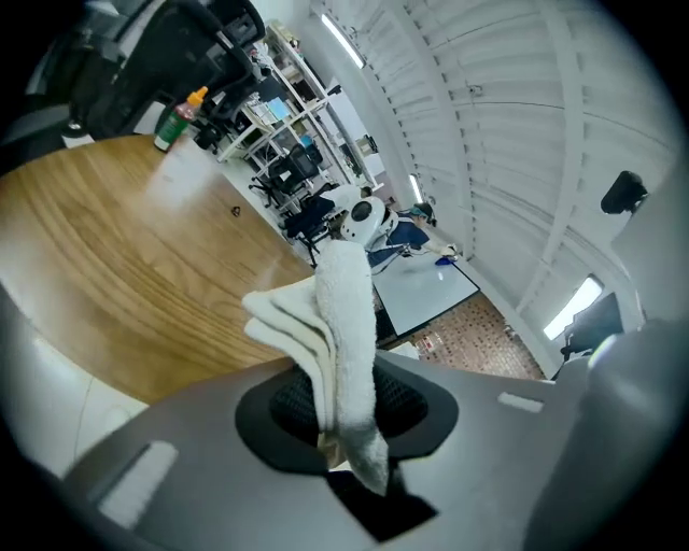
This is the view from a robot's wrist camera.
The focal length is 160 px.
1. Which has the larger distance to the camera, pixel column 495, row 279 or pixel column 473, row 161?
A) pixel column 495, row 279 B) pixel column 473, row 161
A) pixel column 495, row 279
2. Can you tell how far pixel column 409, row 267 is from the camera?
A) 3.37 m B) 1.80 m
B) 1.80 m
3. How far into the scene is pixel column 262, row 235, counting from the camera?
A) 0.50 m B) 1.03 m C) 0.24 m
A) 0.50 m
